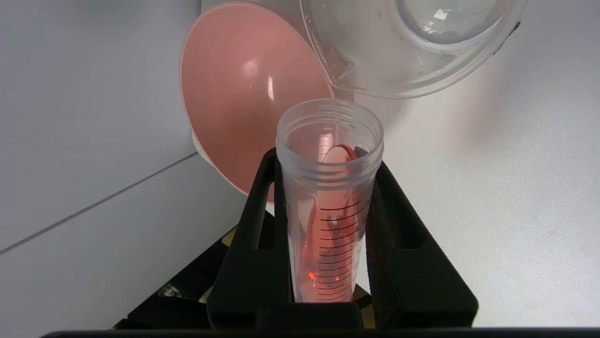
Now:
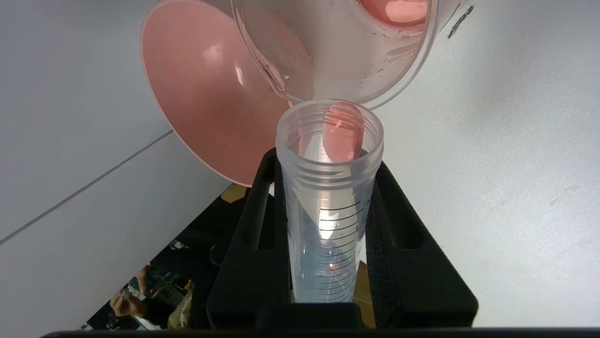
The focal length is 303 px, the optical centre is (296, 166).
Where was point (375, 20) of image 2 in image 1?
[418, 35]
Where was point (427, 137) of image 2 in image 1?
[466, 157]
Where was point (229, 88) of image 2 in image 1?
[258, 105]
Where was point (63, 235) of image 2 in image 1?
[62, 255]
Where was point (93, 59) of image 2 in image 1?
[128, 70]
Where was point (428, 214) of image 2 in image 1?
[463, 244]
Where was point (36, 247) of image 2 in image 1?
[32, 265]
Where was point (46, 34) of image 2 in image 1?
[91, 38]
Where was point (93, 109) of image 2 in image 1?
[118, 120]
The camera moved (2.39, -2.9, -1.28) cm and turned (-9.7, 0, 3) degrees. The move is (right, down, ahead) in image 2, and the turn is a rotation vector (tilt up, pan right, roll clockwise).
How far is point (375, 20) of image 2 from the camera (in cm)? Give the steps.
Same point in image 1: (418, 35)
Lens distortion: small
Without the rotation = (418, 35) rotated by (9.7, 0, -3) degrees = (421, -39)
Disparity in y = -39 - 20 = -59 px
Pixels from centre = -39 - 166 = -205 px
Depth = (focal length × move down - pixels from centre × move ahead) / disparity = (303 × (-2.9) - (-205) × (-1.28)) / (-59) = (-878.7 - 262.4) / (-59) = -1141.1 / (-59) = 19.3 cm
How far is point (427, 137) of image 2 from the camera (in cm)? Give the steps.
Same point in image 1: (466, 157)
Lens distortion: small
Without the rotation = (466, 157) rotated by (9.7, 0, -3) degrees = (468, 96)
Disparity in x = 468 - 427 = 41 px
Pixels from centre = 468 - 296 = 172 px
Depth = (focal length × move right - pixels from centre × move ahead) / disparity = (303 × 2.39 - 172 × (-1.28)) / 41 = (724.17 - (-220.16)) / 41 = 944.33 / 41 = 23.0 cm
